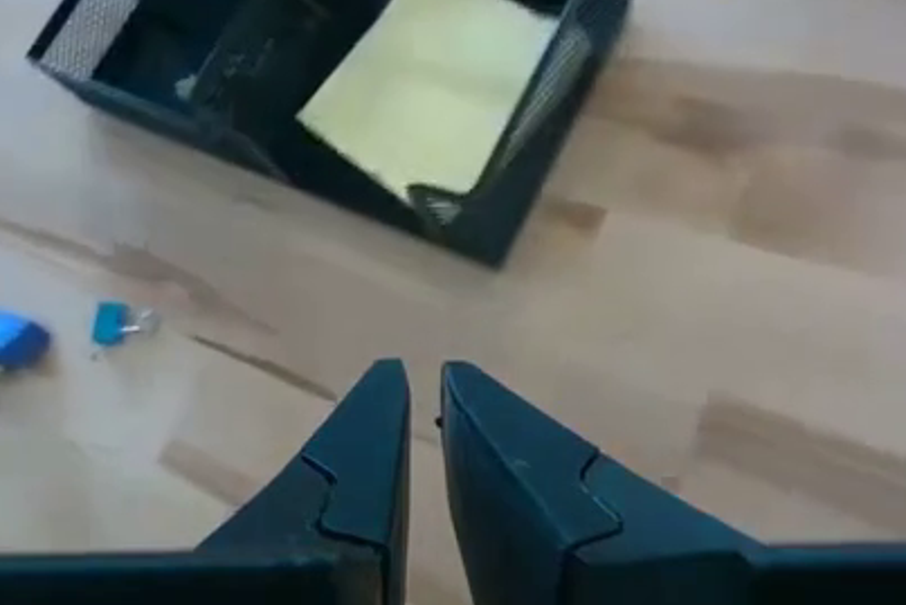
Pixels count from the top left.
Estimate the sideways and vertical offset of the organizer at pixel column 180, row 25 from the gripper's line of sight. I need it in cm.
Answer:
left: 9.3 cm, then up: 4.2 cm
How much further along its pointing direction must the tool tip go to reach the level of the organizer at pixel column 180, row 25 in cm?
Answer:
roughly 23.9 cm
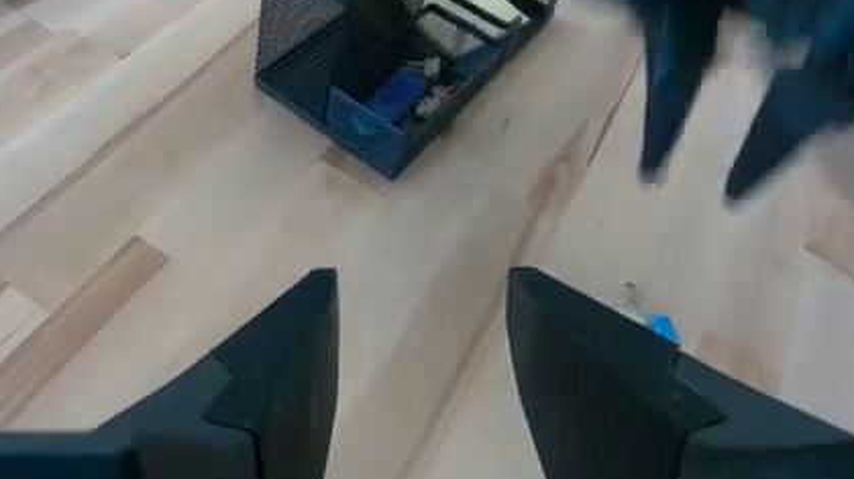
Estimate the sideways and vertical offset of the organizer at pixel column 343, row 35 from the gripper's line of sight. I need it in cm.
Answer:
left: 2.2 cm, then up: 1.0 cm
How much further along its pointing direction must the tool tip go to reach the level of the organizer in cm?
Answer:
roughly 24.8 cm
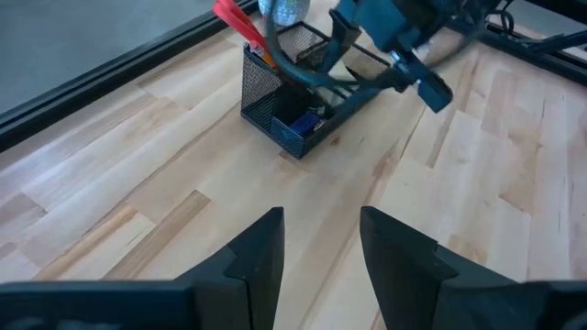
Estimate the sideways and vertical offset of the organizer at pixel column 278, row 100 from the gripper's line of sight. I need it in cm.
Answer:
left: 3.4 cm, then up: 0.7 cm
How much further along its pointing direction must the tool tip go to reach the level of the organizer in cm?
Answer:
roughly 29.2 cm
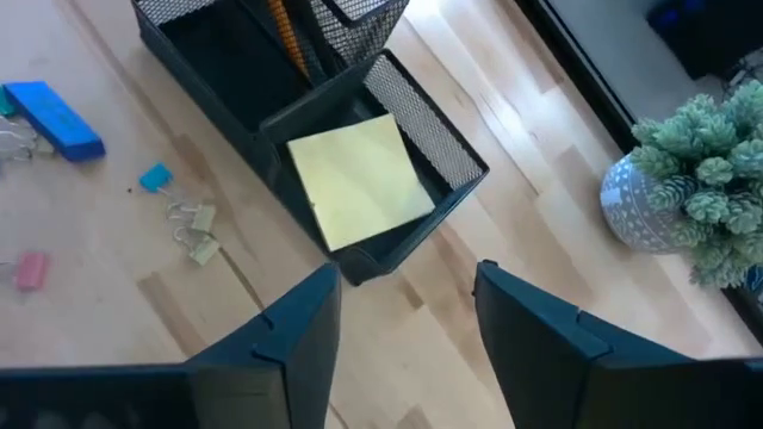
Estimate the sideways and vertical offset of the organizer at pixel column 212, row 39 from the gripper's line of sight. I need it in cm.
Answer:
left: 12.2 cm, then up: 7.4 cm
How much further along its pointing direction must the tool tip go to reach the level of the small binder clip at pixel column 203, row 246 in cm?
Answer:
roughly 10.6 cm
